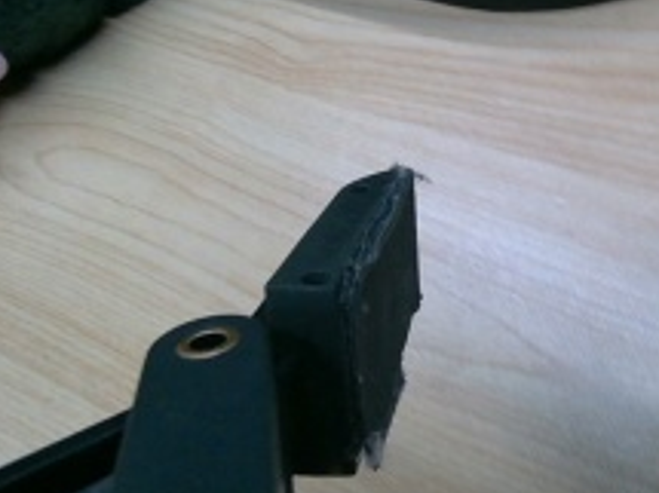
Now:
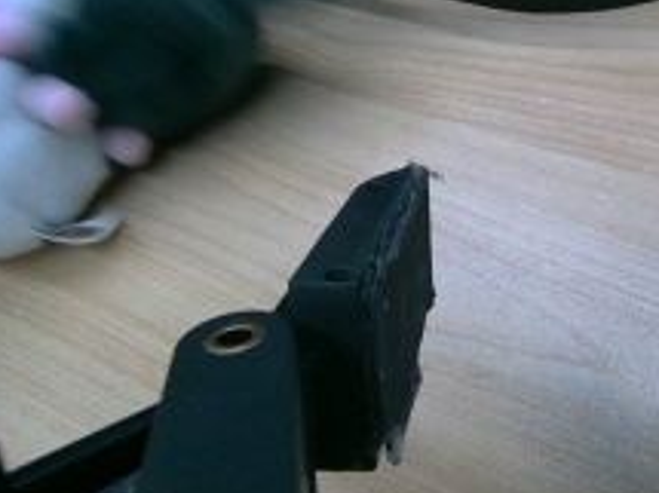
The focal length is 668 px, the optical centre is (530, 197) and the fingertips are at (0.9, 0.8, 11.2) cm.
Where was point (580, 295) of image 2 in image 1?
[536, 303]
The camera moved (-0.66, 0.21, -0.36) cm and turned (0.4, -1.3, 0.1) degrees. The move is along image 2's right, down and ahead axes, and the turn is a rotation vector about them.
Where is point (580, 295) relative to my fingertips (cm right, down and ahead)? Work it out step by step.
Match in image 1: (536, 303)
Lens distortion: small
Corrected for the turn = (536, 303) rotated by (-0.4, 1.3, -0.1) degrees = (551, 308)
Disparity in x = 551 - 580 = -29 px
Pixels from centre = 551 - 530 = 21 px
Depth = (focal length × move right - pixels from centre × move ahead) / disparity = (668 × (-0.66) - 21 × (-0.36)) / (-29) = (-440.88 - (-7.56)) / (-29) = -433.32 / (-29) = 14.9 cm
Right of the camera = (x - centre x) × depth / focal length = (580 - 530) × 14.9 / 668 = 1.1 cm
Down from the camera = (y - centre y) × depth / focal length = (295 - 197) × 14.9 / 668 = 2.2 cm
From the fingertips = (right, down, depth) - fingertips = (1.1, 2.2, 14.9) - (0.9, 0.8, 11.2) = (0.2, 1.4, 3.7) cm
Between the fingers? no
